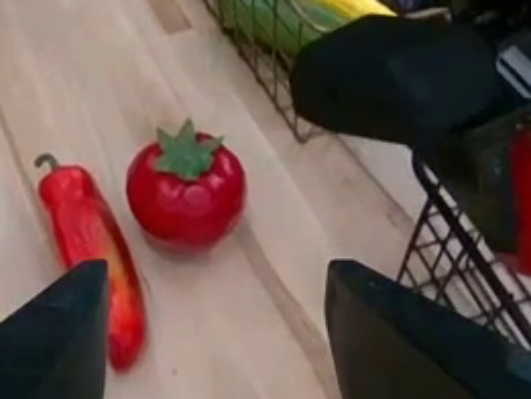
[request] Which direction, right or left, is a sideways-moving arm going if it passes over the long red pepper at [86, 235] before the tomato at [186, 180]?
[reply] right
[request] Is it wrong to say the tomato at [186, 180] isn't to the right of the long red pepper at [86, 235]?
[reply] yes
